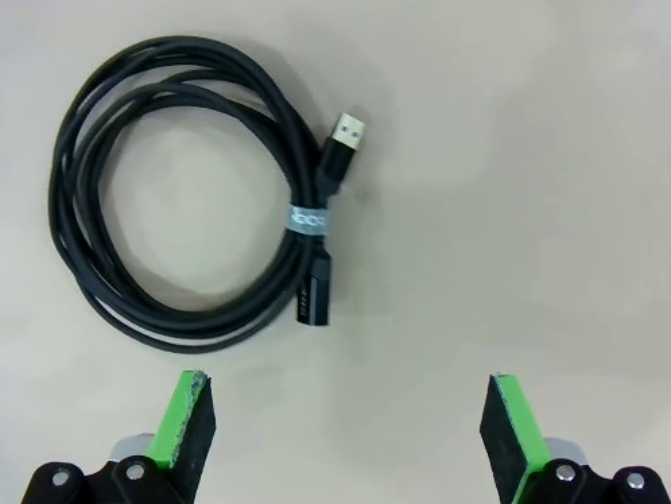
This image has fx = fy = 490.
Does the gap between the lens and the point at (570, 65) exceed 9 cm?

yes

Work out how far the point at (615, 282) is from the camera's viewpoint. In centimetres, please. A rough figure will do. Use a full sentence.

From the lens, the point at (615, 282) is about 22 cm away.

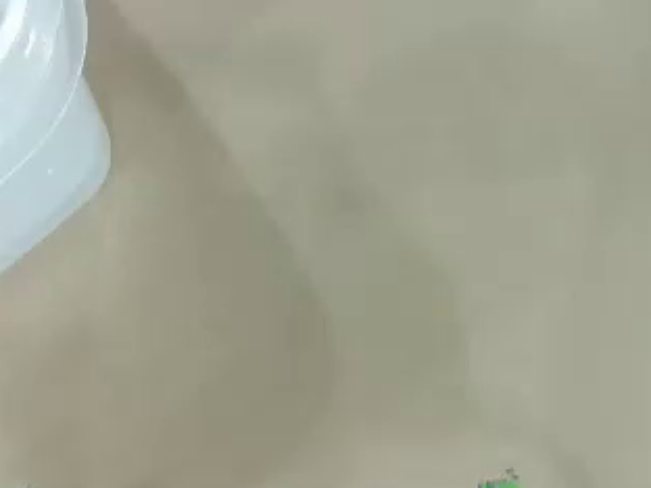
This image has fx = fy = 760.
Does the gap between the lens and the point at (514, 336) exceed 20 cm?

yes

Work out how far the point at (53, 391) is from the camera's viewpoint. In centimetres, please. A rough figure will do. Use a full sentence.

From the lens, the point at (53, 391) is about 24 cm away.

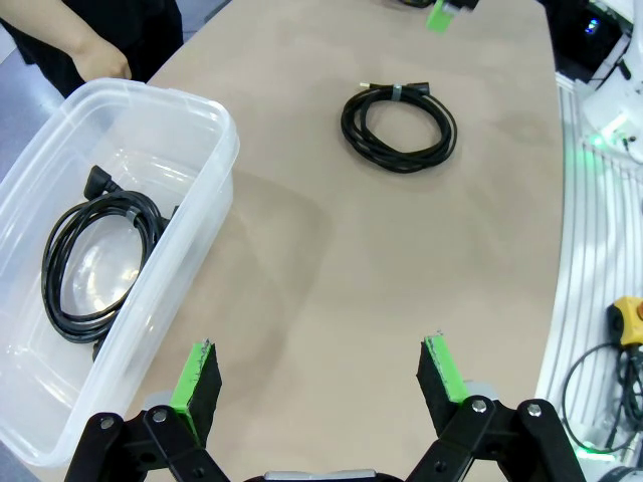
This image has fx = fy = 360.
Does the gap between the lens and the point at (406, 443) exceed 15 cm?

yes

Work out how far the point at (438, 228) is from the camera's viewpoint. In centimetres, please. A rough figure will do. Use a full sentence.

From the lens, the point at (438, 228) is about 38 cm away.

